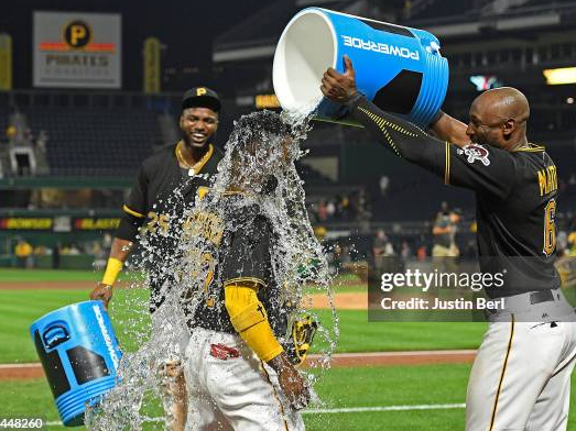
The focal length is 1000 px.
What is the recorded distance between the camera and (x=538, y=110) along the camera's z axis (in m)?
41.4

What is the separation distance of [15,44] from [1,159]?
9.39 meters

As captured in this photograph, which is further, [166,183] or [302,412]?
[302,412]

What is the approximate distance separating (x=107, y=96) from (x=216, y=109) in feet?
167

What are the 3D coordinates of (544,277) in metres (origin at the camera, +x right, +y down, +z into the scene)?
(1.15, 0.28, 4.49)

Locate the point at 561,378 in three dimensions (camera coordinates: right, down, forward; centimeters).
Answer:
(123, 73, 449)

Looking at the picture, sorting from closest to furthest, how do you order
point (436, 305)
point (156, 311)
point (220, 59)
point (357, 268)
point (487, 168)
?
1. point (487, 168)
2. point (156, 311)
3. point (436, 305)
4. point (357, 268)
5. point (220, 59)

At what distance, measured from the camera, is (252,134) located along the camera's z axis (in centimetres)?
449

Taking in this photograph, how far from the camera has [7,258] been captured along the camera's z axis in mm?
42519

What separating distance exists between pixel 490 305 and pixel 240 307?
45.4 inches

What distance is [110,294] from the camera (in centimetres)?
678

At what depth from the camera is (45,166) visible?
48826 millimetres

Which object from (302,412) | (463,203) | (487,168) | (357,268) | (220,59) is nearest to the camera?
(487,168)

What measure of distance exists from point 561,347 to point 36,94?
5325 cm

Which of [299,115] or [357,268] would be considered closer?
[299,115]

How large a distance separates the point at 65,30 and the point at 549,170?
53.1 meters

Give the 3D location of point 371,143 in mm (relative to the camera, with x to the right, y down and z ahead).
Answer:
(3877, -3342, 46399)

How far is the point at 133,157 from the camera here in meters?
50.5

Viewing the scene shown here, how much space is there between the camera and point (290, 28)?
4.63 metres

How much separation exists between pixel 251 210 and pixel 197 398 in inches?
38.4

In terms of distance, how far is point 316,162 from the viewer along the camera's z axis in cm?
4732

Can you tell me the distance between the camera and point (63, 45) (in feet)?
178

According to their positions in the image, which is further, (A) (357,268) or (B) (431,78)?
(A) (357,268)
